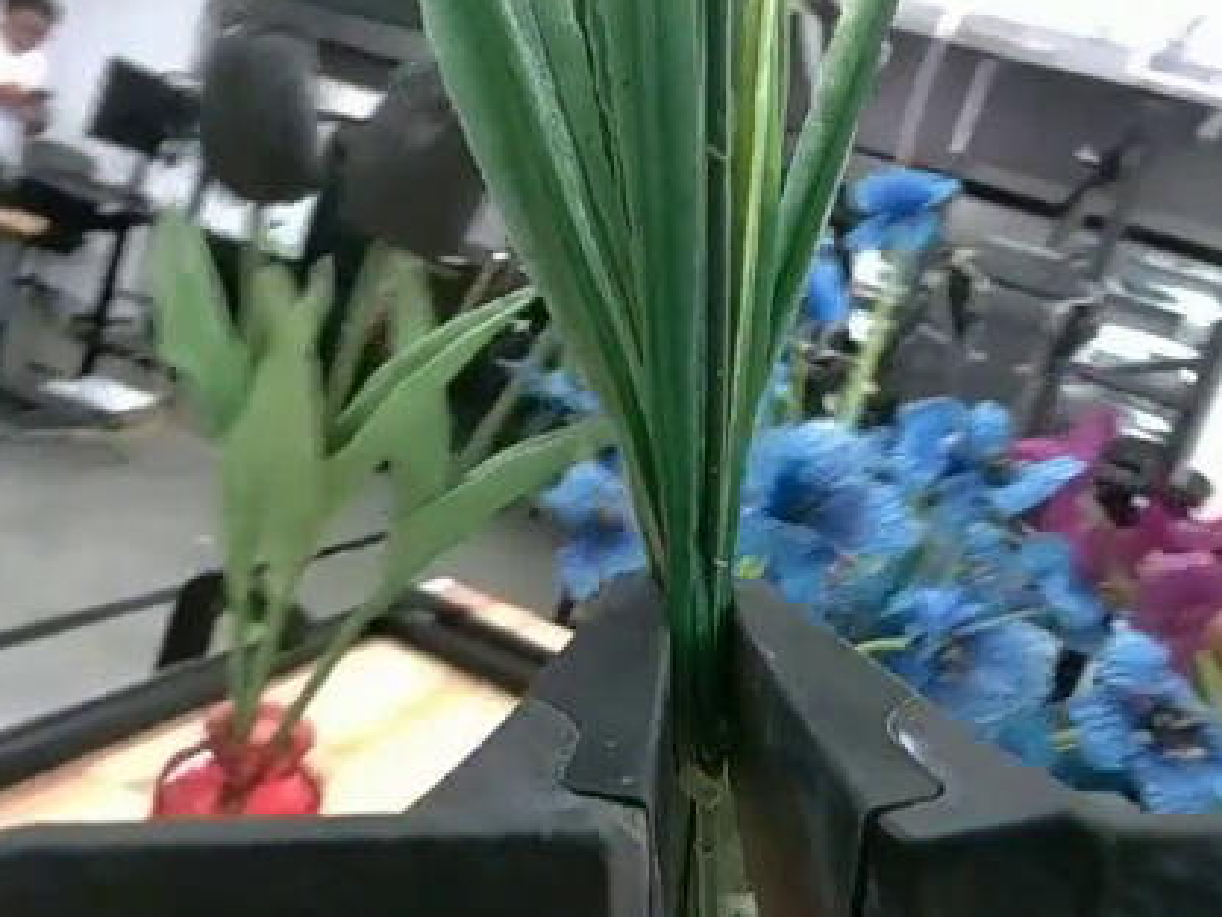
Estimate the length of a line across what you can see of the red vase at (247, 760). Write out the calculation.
Real span: about 4.2 cm
Edge pixels: (167, 762), (302, 759)
Apparent span = sqrt((302 - 167)^2 + (762 - 759)^2) = 135 px
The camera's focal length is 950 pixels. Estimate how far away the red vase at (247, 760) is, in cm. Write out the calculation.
Distance = focal length * real span / apparent span = 950 * 4.2 / 135 = 29.6 cm
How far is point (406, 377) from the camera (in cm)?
25.3
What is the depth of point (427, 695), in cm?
67.8
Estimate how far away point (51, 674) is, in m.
2.207
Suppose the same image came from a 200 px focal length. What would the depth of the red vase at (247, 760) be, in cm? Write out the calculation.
Distance = focal length * real span / apparent span = 200 * 4.2 / 135 = 6.2 cm
